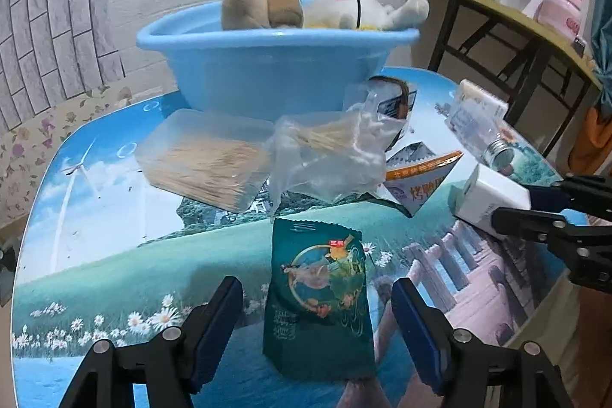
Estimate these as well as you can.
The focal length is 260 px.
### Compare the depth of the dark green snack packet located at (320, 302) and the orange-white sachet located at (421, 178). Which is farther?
The orange-white sachet

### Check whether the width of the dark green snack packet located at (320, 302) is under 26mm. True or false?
False

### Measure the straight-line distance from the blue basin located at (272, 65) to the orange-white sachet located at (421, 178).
About 112mm

